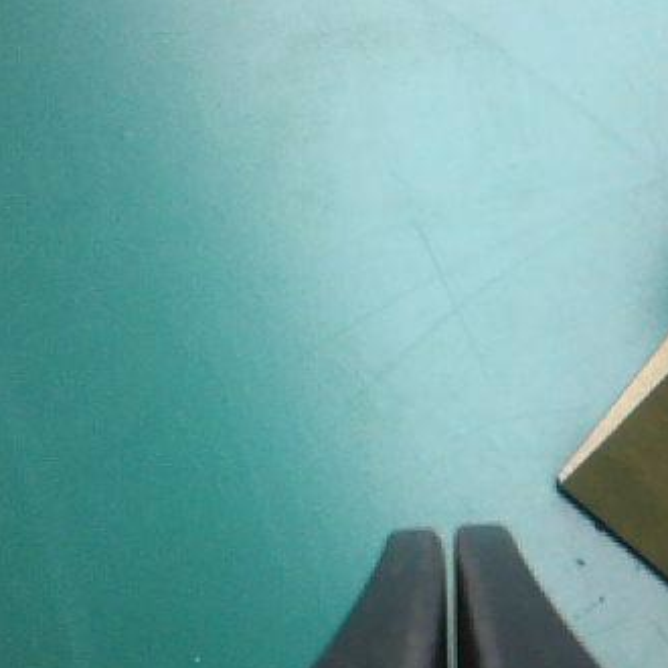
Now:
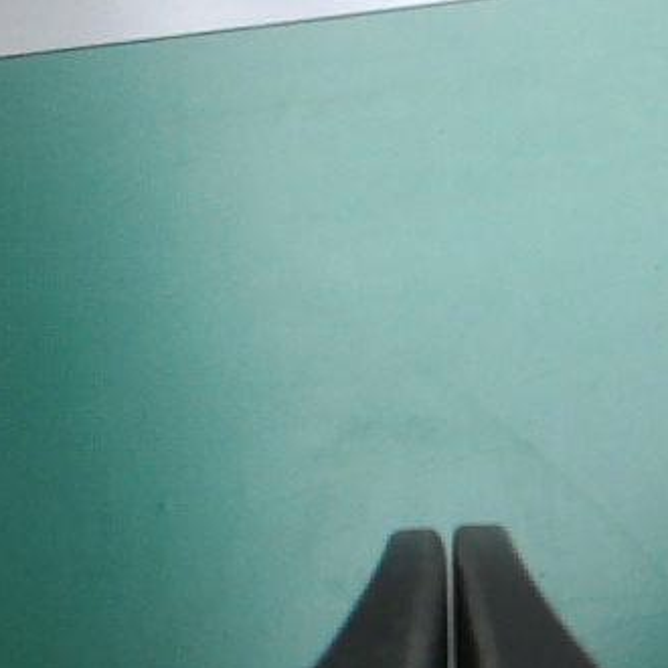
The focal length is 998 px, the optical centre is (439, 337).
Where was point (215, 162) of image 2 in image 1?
out of view
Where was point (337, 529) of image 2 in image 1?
[321, 147]
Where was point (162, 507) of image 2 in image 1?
[147, 143]
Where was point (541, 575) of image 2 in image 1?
[527, 170]
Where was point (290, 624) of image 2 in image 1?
[287, 239]
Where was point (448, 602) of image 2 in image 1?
on the gripper
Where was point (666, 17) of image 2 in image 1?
out of view
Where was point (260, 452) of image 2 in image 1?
[235, 81]
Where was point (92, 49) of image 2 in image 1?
out of view
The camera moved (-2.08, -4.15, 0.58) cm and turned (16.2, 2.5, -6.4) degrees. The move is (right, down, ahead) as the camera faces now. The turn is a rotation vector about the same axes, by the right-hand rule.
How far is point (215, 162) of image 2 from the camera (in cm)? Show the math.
Same point in image 1: out of view, so can't triangulate
Depth ≈ 47.0 cm
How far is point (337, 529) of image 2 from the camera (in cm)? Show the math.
Same point in image 1: (321, 147)
Lens distortion: small
With the camera's turn undone = (321, 147) rotated by (-16.2, -2.5, 6.4) degrees = (285, 417)
Shift in y = 417 - 529 = -112 px
Pixels from centre = 417 - 337 = 80 px
Depth = (focal length · move down - pixels from centre · move ahead) / shift = (998 · (-4.15) - 80 · 0.58) / (-112) = (-4141.7 - 46.4) / (-112) = -4188.1 / (-112) = 37.4 cm
